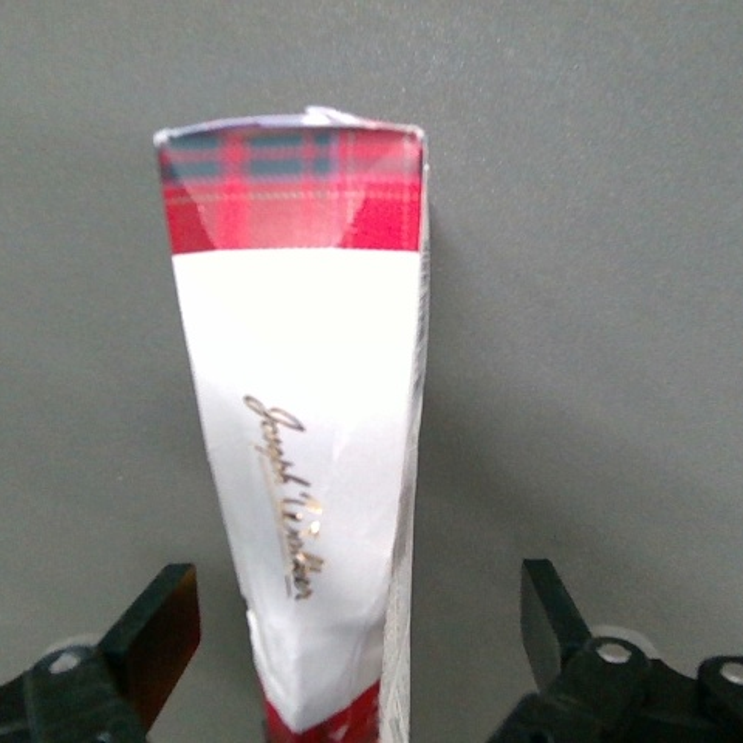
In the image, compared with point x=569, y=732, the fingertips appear higher.
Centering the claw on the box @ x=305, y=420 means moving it 0.2 cm left and 5.9 cm up.
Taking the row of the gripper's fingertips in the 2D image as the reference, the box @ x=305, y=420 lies above it.
